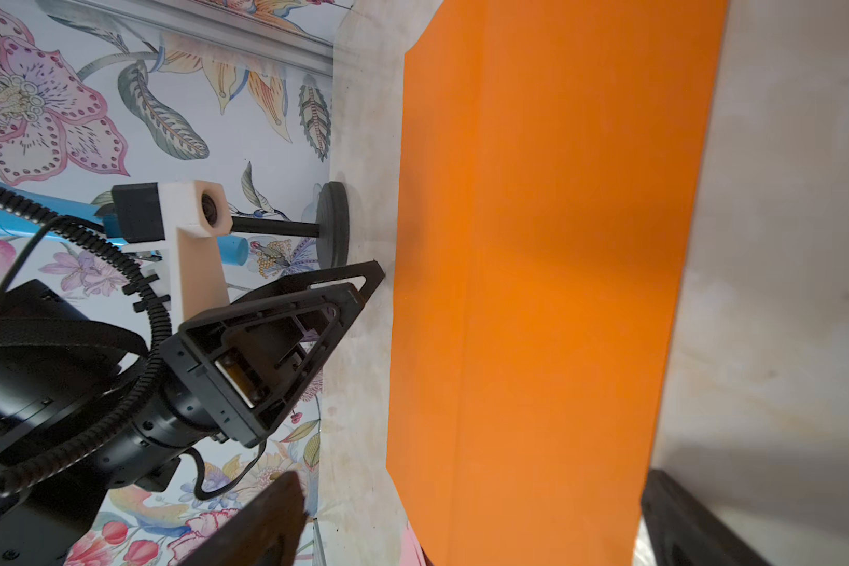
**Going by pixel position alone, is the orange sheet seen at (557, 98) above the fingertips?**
yes

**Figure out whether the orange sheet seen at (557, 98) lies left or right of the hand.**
right

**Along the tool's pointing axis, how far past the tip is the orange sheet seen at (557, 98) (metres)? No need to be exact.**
0.08 metres

